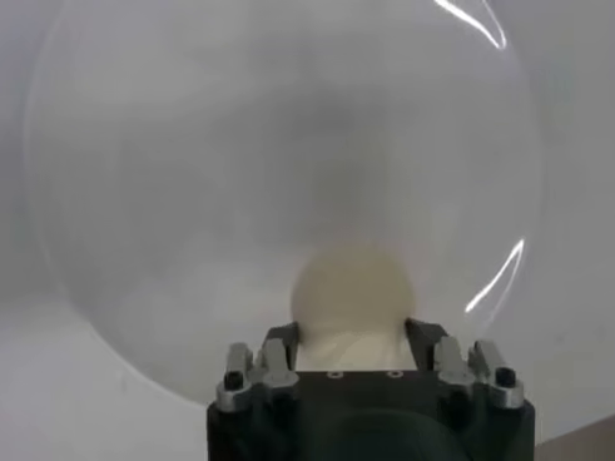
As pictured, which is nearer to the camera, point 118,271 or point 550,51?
point 118,271

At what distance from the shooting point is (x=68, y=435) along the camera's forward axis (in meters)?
0.255

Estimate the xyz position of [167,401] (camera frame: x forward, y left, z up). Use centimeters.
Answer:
(26.4, 8.8, -10.8)

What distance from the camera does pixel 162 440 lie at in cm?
26.4

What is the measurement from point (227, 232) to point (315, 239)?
0.056 metres

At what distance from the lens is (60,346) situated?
0.828ft

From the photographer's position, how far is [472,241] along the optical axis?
0.953 ft

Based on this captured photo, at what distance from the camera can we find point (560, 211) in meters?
0.306

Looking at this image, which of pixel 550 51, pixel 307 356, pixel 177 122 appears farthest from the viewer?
pixel 550 51

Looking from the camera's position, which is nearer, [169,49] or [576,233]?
[169,49]

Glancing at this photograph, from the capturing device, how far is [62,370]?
253 mm

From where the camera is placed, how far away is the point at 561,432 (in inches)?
12.39

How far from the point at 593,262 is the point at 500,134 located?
134 millimetres

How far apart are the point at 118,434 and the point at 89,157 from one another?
168mm

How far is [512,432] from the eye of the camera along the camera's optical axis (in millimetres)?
132

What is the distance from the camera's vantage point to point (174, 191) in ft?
0.836

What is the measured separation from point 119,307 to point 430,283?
0.660 feet

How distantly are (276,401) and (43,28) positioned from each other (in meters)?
0.243

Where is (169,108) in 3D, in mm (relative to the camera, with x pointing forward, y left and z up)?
(251, 81, 72)

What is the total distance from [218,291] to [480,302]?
186 millimetres

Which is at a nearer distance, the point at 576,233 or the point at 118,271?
the point at 118,271

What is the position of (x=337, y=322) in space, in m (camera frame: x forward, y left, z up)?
(0.231, -0.017, -0.052)

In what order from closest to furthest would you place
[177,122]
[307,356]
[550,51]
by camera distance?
[307,356] → [177,122] → [550,51]
